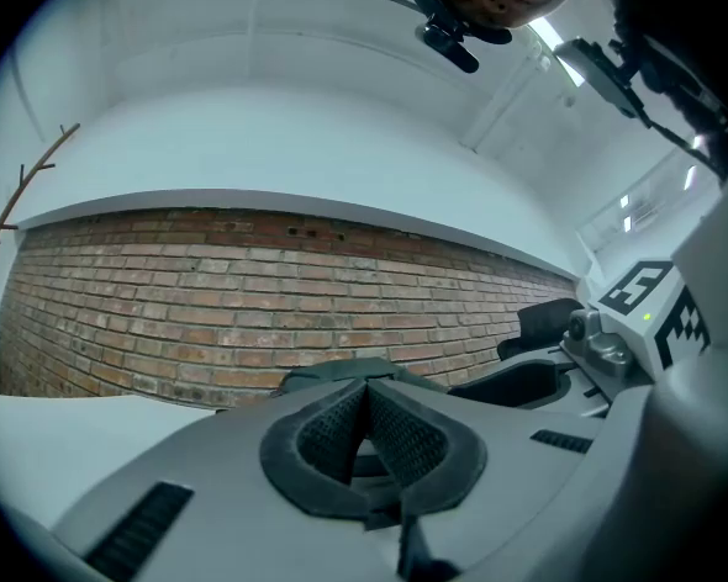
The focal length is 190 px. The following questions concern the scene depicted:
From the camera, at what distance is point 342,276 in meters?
0.678

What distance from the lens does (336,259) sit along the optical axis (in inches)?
27.43

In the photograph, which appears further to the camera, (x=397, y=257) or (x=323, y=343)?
(x=397, y=257)

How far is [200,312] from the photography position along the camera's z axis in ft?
1.554

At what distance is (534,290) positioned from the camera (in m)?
1.172

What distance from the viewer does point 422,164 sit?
98.7 centimetres

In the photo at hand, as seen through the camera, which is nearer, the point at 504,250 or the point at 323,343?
the point at 323,343

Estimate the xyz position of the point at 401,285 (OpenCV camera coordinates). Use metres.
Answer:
(0.154, -0.023, 0.750)

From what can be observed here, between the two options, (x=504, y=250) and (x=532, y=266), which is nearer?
(x=504, y=250)

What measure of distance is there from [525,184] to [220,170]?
3.509 meters

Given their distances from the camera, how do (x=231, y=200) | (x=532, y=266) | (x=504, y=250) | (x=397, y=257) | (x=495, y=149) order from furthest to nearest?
(x=495, y=149)
(x=532, y=266)
(x=504, y=250)
(x=397, y=257)
(x=231, y=200)

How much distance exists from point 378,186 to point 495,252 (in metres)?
0.835

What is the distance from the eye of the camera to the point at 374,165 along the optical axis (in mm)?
804

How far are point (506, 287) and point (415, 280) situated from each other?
2.395ft

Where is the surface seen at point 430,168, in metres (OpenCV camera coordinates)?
(0.411, -0.770, 0.999)

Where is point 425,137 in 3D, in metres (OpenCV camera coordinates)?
(0.503, -1.276, 1.234)

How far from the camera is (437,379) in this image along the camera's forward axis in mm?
646

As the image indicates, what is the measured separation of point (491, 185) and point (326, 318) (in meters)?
1.762

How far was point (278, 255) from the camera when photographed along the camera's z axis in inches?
24.72

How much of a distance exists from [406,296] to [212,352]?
0.701 meters

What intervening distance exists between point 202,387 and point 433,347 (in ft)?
2.609

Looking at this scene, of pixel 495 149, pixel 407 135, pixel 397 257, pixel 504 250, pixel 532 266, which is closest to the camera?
pixel 397 257

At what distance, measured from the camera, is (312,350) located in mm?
551
